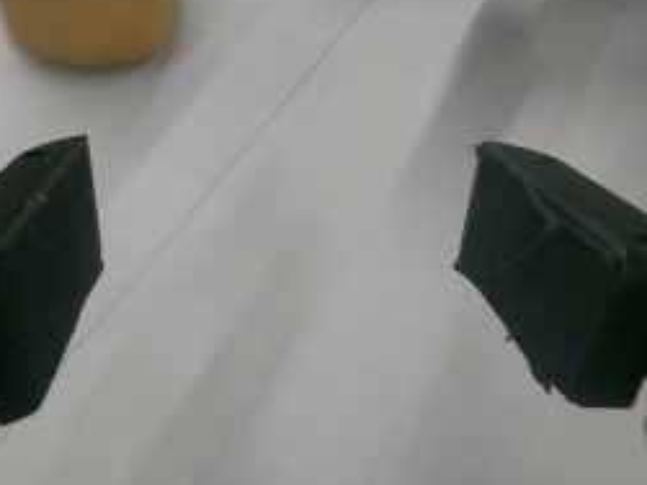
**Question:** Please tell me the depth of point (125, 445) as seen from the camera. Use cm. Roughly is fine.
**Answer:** 15 centimeters

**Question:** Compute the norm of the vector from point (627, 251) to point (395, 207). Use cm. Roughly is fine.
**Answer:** 12 centimeters

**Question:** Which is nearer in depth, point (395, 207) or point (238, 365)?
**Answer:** point (238, 365)

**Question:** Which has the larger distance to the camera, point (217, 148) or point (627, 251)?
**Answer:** point (217, 148)

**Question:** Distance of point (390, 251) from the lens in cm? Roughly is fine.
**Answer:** 19 centimeters

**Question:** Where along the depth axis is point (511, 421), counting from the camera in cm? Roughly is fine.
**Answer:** 17 centimeters

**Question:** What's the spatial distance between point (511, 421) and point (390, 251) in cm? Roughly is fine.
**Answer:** 6 centimeters

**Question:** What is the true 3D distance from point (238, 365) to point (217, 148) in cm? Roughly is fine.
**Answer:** 8 centimeters

